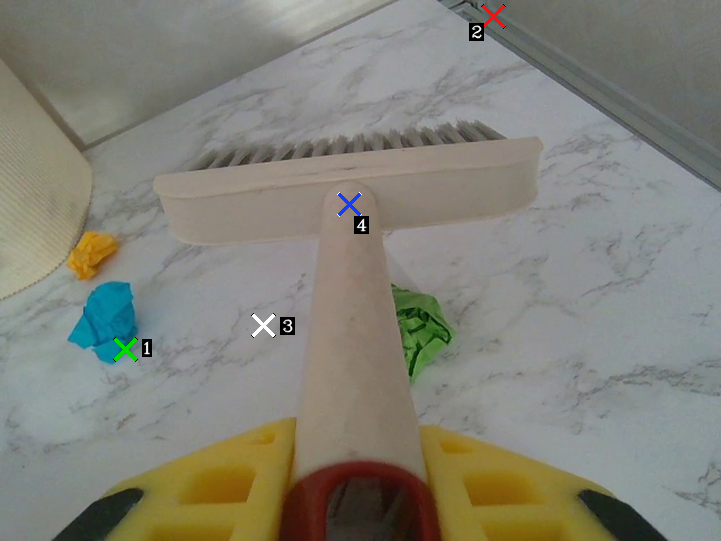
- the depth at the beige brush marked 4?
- 0.15 metres
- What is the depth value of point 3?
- 0.32 metres
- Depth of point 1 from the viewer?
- 0.34 metres
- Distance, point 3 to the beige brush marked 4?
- 0.19 metres
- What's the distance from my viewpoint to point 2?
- 0.52 metres
